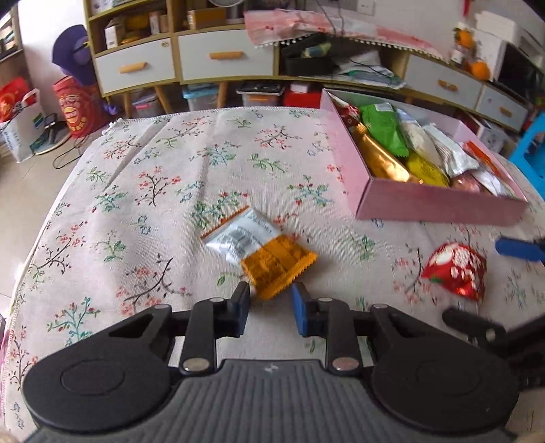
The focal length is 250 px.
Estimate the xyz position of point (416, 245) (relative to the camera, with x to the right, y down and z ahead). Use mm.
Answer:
(125, 12, 192)

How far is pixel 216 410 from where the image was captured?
4.4 cm

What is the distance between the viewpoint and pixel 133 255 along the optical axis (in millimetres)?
177

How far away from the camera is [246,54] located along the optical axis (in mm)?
771

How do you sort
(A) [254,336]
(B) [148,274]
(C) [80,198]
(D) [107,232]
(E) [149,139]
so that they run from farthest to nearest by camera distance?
1. (E) [149,139]
2. (C) [80,198]
3. (D) [107,232]
4. (B) [148,274]
5. (A) [254,336]

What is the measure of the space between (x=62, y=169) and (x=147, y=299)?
1.118m

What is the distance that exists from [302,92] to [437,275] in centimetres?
95.4

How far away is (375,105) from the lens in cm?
27.5

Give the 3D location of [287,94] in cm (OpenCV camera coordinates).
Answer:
(6.8, -54.9, 91.3)

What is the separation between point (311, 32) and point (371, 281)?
0.929m

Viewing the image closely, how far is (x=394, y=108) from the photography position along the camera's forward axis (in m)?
0.274

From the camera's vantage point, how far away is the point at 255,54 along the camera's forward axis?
2.526ft

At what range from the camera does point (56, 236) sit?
0.606ft

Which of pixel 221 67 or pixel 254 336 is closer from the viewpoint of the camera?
pixel 254 336

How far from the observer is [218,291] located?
164mm

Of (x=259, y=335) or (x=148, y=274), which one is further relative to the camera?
(x=148, y=274)

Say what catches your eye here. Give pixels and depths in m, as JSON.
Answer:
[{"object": "floral tablecloth", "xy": [143, 191], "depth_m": 0.225}, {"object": "flat silver-and-orange snack packet", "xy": [259, 251], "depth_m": 0.173}, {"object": "long pink cardboard box", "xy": [432, 208], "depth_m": 0.195}]

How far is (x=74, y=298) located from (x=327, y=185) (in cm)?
24.4
